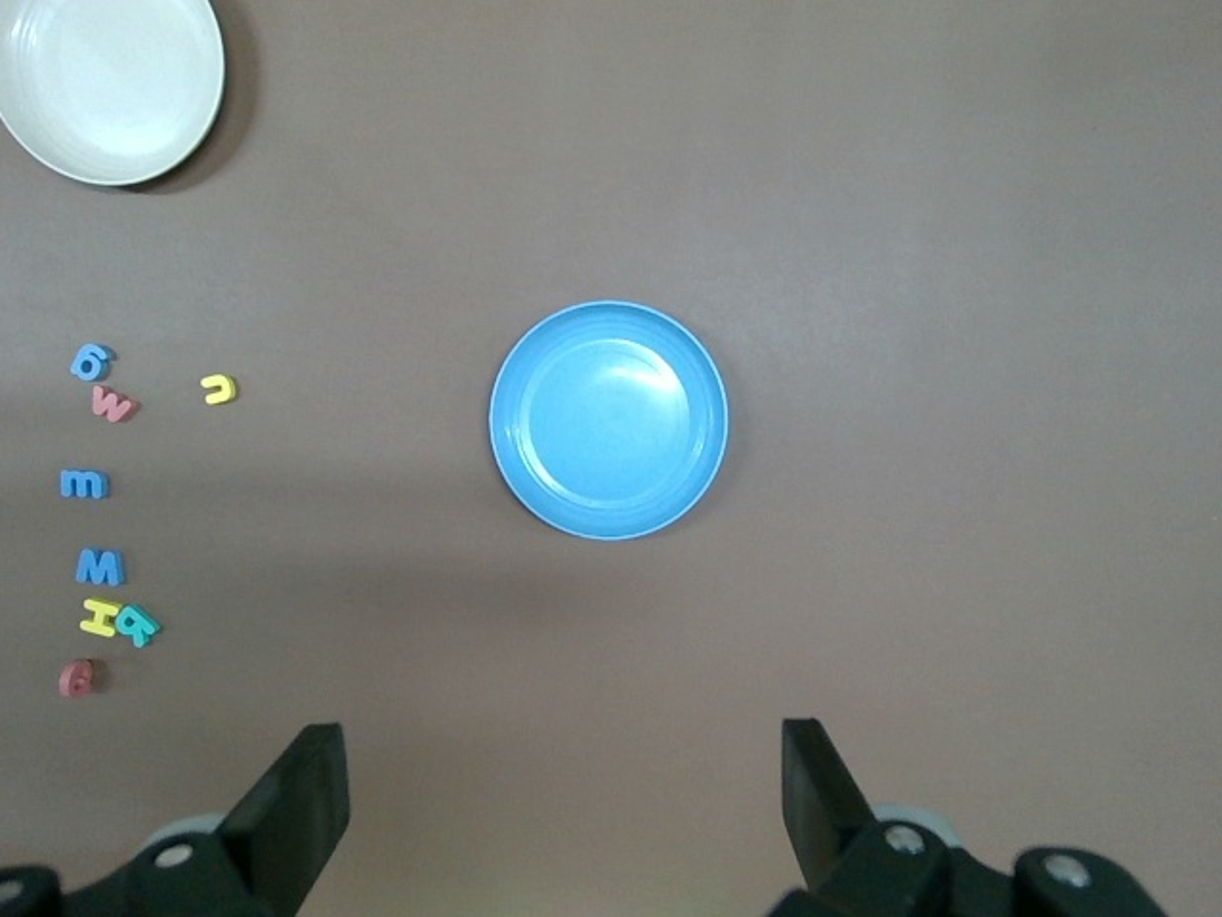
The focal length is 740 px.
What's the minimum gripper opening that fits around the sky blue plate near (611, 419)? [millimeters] 199
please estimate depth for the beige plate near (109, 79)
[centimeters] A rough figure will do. 62
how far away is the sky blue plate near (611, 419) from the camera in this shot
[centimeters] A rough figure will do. 63
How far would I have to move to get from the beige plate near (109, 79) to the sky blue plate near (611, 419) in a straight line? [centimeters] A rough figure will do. 51
